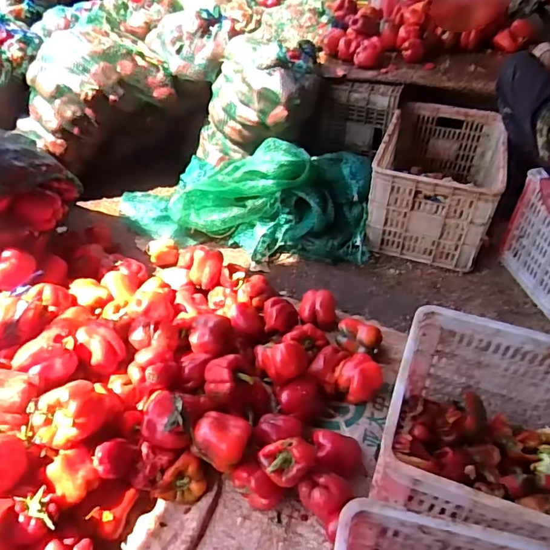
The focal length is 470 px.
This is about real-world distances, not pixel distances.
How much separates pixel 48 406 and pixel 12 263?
469 millimetres

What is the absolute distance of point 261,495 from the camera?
0.844 metres

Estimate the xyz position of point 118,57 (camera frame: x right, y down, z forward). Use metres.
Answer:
(-0.496, -0.690, 1.503)

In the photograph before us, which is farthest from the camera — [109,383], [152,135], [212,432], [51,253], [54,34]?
[152,135]

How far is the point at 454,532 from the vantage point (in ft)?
1.939

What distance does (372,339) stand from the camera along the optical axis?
1.106m

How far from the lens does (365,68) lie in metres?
1.663

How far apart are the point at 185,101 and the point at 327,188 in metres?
0.640

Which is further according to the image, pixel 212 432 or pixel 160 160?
pixel 160 160

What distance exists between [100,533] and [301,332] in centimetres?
55.9

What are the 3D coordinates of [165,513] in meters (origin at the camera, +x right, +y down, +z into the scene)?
(-0.205, 0.448, 0.888)

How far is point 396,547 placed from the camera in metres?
0.667

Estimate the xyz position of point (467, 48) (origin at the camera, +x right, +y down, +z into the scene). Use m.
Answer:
(0.710, -0.832, 1.743)

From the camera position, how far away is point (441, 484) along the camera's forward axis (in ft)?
2.068

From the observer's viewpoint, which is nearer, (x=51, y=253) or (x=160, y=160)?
(x=51, y=253)

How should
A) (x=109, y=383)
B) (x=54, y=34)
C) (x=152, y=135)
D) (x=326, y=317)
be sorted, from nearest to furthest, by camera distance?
(x=109, y=383)
(x=326, y=317)
(x=54, y=34)
(x=152, y=135)

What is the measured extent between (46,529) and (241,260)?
2.846 feet

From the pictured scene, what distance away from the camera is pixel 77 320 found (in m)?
1.021

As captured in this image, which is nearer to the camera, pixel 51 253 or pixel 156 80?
pixel 51 253

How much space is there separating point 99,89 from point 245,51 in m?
0.479

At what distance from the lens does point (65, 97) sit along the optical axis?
1.485 meters

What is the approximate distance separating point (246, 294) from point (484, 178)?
1000 millimetres

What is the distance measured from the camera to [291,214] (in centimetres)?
145.9
